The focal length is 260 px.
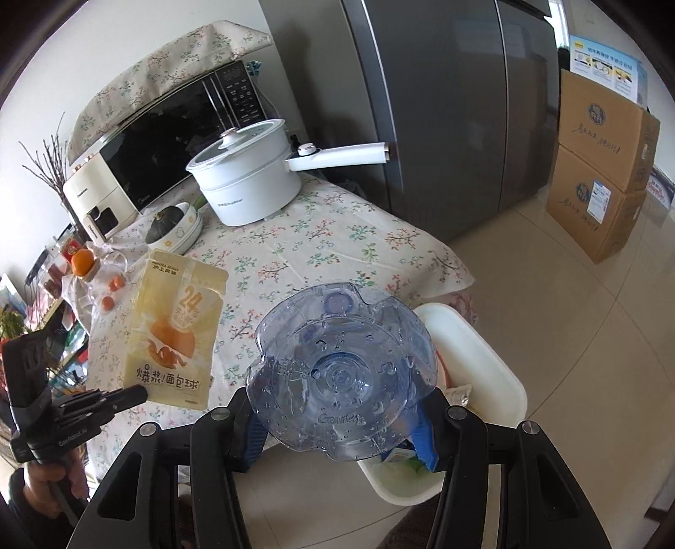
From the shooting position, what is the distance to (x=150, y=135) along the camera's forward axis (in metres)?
0.438

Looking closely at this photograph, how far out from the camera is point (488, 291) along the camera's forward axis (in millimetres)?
638

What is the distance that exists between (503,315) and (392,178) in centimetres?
45.1

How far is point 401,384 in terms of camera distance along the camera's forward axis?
3.31 inches

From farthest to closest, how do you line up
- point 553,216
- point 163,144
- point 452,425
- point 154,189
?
point 553,216
point 154,189
point 163,144
point 452,425

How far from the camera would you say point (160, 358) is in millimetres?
205

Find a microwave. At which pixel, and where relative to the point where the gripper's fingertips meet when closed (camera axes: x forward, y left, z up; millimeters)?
(177, 127), offset (339, 421, 478)

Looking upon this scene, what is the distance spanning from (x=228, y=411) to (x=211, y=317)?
190mm

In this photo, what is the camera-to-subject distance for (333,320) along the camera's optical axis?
0.307ft

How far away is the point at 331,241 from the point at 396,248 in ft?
0.374

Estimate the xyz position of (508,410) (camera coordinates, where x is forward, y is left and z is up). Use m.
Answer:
(0.268, -0.224, -0.149)

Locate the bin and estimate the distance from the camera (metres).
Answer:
[477, 363], 0.335 metres

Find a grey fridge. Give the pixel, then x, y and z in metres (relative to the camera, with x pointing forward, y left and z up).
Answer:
(443, 97), at (0.397, -0.220, 0.422)

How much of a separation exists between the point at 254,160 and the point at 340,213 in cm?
19.8

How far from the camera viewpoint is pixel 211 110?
48.6 cm

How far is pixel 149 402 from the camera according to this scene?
0.318m

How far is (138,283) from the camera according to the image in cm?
55.0

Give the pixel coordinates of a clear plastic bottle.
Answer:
(344, 376)

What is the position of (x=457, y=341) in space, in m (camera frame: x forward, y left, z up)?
(0.362, -0.180, -0.067)

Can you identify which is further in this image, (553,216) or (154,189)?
(553,216)

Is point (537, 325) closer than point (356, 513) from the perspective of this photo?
No
